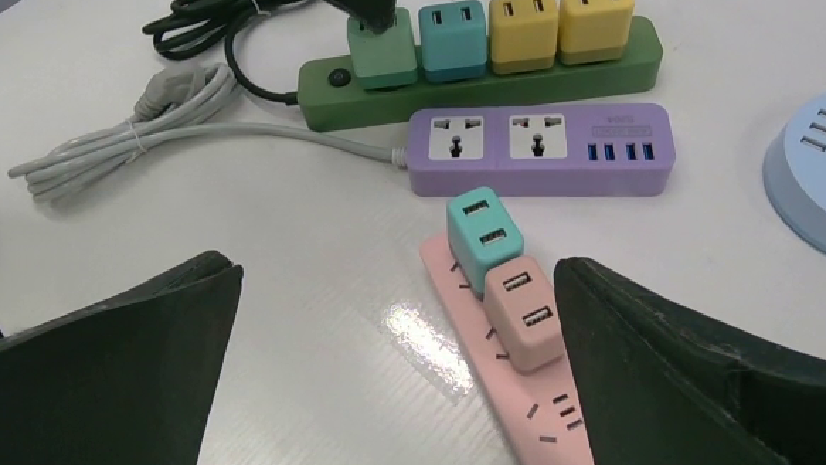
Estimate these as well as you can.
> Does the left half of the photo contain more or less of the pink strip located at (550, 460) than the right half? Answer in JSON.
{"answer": "less"}
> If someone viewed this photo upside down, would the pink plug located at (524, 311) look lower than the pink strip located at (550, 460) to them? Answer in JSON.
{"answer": "yes"}
